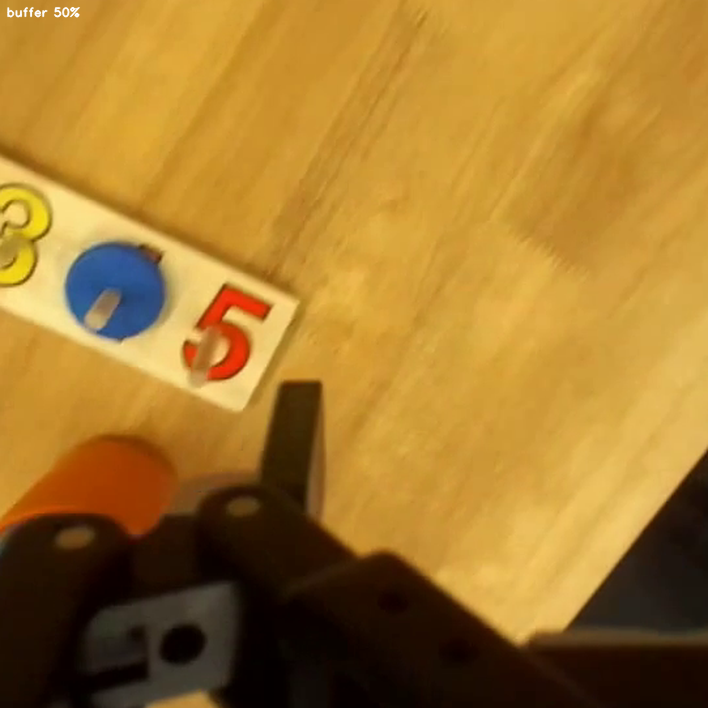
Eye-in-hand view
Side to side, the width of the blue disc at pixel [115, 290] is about 39 millimeters.
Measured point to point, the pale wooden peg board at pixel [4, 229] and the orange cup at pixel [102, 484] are 105 millimeters apart.
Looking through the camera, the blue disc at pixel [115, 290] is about 366 millimeters away.
